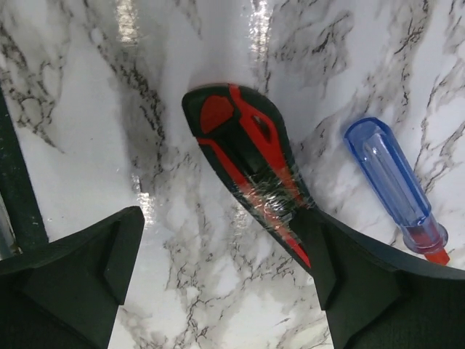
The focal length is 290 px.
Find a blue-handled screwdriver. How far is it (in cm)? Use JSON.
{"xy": [392, 178], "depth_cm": 14.5}
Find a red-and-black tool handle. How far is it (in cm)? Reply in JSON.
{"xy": [243, 155], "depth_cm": 13.2}
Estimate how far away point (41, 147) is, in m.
0.142
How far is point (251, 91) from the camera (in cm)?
12.5
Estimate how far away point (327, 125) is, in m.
0.145
